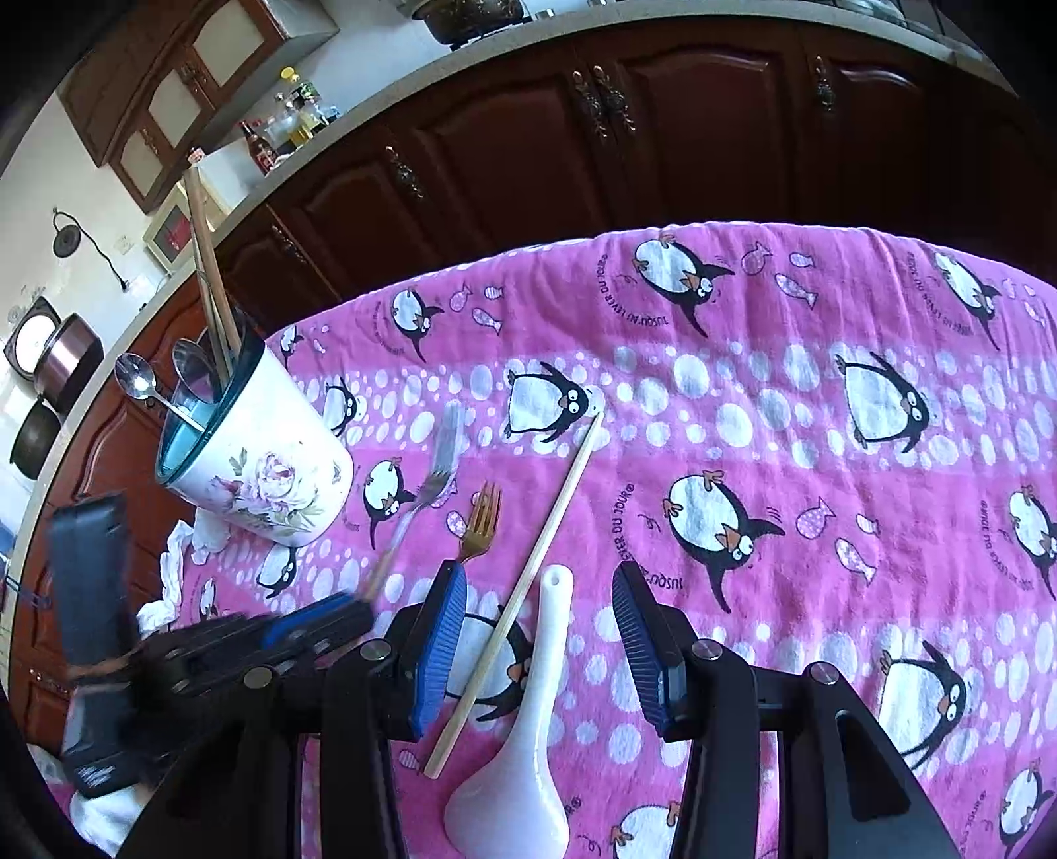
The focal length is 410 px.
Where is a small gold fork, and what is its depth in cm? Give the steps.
Location: (479, 535)
Opposite edges: (470, 559), (496, 484)
Apparent size = √((496 − 470)² + (559 − 484)²) = 79 px
True size ≈ 4.2 cm
Distance = focal length × true size ÷ apparent size = 410 × 4.2 ÷ 79 = 21.8 cm
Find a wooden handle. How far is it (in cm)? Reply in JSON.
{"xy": [218, 293], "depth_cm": 15.6}
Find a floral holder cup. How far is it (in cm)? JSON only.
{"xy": [265, 466], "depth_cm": 20.3}
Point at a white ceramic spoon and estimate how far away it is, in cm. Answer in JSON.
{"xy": [512, 794], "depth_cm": 12.1}
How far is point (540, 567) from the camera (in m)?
0.183
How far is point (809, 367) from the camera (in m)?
0.167
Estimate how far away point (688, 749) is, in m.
0.116
